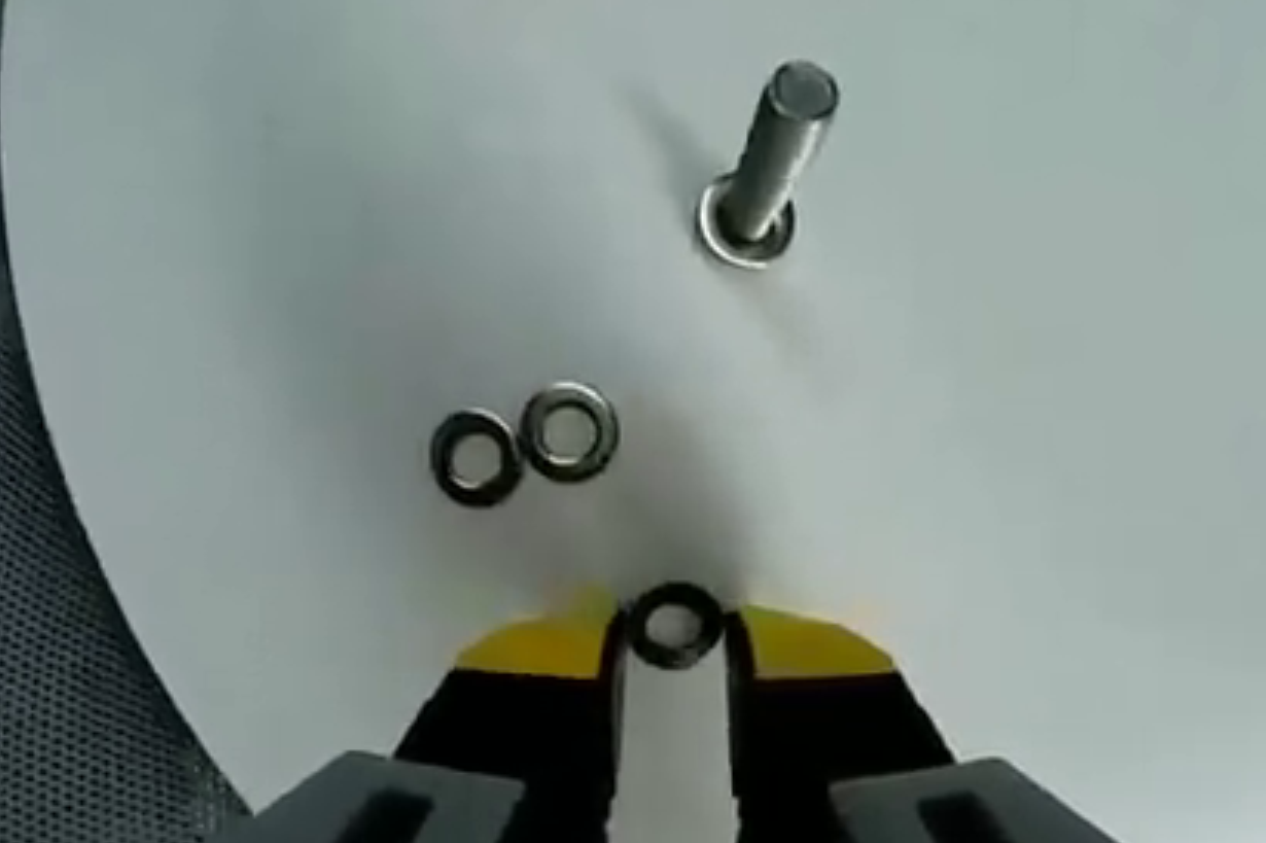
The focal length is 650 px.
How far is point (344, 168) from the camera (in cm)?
13.9
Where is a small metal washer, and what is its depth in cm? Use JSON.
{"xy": [569, 396], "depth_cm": 13.2}
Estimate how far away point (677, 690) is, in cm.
12.4
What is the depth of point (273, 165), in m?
0.139
